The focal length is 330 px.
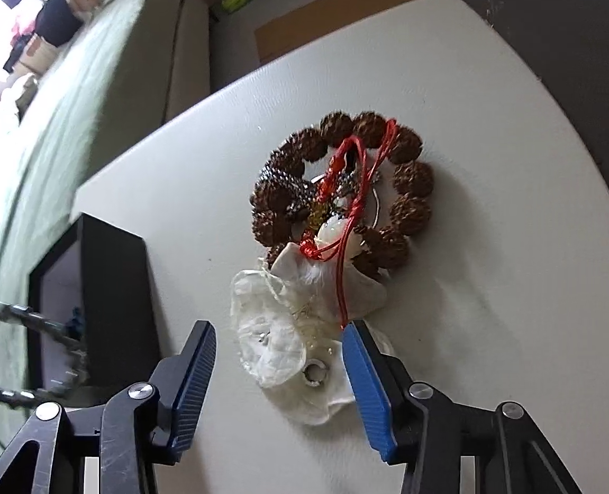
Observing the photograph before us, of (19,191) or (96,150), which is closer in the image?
(96,150)

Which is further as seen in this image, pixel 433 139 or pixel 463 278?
pixel 433 139

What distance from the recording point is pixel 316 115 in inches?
7.33

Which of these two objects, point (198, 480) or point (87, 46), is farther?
point (87, 46)

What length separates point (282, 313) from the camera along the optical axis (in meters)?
0.145

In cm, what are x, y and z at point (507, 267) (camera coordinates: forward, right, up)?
(11.6, 8.4, -0.8)

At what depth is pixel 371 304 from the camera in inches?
5.10

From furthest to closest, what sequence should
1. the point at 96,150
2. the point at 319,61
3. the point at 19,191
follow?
the point at 19,191 → the point at 96,150 → the point at 319,61

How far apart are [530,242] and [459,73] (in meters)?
0.101

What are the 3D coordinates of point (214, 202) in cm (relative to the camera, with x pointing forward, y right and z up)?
(20.1, -5.7, 2.8)

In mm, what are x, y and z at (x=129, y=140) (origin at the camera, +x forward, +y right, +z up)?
(457, -283, 176)

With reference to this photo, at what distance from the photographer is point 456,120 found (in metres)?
0.145

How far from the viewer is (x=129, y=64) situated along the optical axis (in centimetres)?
51.2

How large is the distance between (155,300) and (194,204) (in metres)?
0.070

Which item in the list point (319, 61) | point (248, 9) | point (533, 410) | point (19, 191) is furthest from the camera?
point (248, 9)

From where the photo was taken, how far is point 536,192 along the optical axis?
11.7 cm

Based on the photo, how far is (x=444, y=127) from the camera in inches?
5.79

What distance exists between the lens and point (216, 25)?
1.189 metres

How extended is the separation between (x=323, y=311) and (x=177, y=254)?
116 millimetres

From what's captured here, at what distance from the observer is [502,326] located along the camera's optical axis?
0.111m

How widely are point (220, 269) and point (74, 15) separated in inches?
68.43

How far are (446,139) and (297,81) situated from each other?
0.370ft

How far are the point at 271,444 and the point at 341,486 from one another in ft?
0.131
